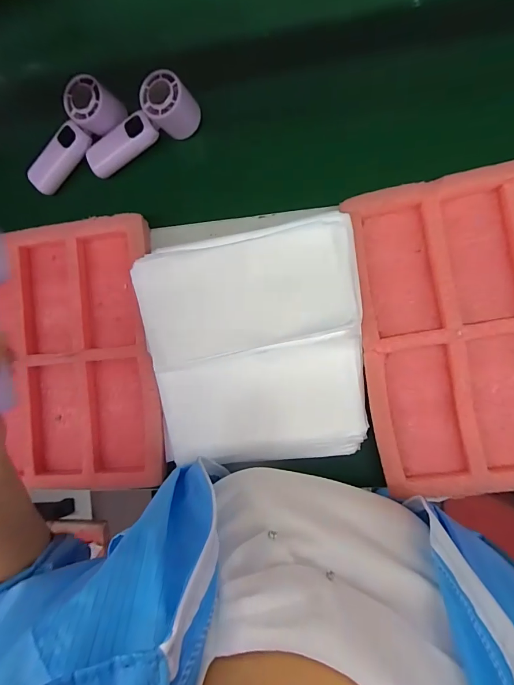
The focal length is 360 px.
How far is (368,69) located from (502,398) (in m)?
0.613

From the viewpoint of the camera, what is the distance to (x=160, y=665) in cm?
17.6

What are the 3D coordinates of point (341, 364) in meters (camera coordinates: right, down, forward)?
(0.094, 0.024, 0.405)

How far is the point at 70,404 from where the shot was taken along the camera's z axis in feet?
1.542

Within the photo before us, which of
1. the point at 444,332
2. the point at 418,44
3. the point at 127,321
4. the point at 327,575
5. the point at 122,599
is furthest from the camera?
the point at 418,44

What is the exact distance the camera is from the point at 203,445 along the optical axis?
1.395ft

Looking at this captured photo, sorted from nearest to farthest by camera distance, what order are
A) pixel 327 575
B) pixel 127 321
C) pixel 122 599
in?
pixel 122 599, pixel 327 575, pixel 127 321

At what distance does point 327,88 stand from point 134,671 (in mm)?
842

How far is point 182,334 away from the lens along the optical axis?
0.411 meters

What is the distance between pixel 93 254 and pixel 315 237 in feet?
0.927

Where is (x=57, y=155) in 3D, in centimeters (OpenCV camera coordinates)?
(-26.3, -24.7, 47.5)

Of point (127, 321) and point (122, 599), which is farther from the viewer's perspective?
point (127, 321)

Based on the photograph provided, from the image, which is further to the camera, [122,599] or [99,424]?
[99,424]

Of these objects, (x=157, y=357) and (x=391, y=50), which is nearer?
(x=157, y=357)

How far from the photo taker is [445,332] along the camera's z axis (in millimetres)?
384

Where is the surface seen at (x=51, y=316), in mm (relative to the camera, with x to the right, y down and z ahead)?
(-271, -35, 474)

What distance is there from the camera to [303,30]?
2.085 feet

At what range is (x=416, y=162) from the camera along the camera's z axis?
0.695m

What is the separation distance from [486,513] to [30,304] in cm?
117.5

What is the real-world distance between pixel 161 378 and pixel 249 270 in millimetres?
161

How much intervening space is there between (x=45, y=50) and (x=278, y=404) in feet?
2.607

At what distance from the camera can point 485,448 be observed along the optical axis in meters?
0.389

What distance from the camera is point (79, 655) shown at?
7.58 inches
